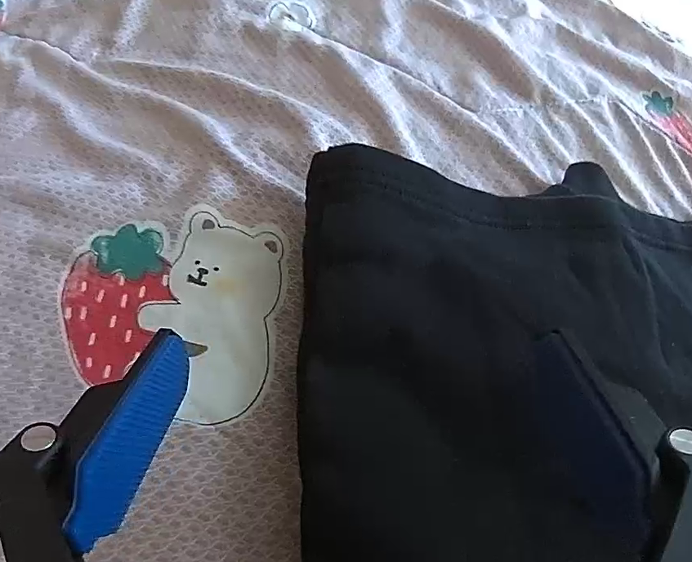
1. Estimate the distance that separates the lilac bedspread at pixel x=116, y=112 and pixel x=661, y=254.
0.295 m.
2. Are the camera and pixel x=521, y=481 separated by more than 0.06 m?
Yes.
3. In this picture, how far from the camera is pixel x=81, y=82?
0.245 m.
